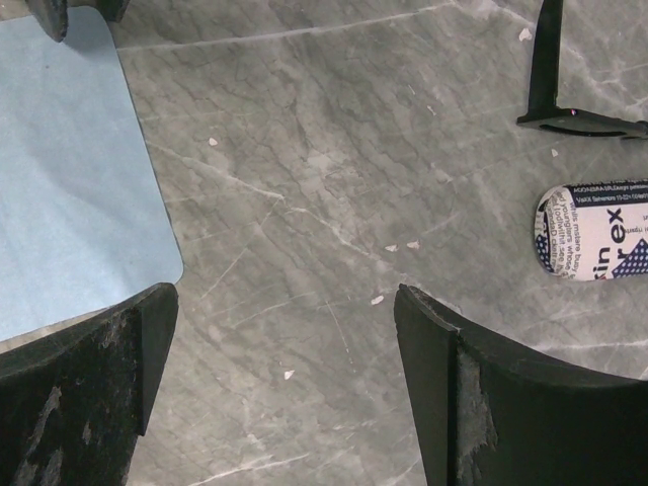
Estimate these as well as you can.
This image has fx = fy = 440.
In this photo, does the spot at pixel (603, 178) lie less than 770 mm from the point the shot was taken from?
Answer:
Yes.
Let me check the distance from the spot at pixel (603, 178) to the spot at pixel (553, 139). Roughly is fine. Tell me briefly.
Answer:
Just about 52 mm.
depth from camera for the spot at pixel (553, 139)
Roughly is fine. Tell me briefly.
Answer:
293 mm.
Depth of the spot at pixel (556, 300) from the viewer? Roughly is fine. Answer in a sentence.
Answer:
The spot at pixel (556, 300) sits about 307 mm away.
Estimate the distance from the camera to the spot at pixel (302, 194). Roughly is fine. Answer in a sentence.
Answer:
It's 242 mm away.
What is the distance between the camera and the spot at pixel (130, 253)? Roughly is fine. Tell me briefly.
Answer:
Roughly 216 mm.
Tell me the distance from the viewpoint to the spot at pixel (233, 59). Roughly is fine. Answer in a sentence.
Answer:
I'd estimate 223 mm.
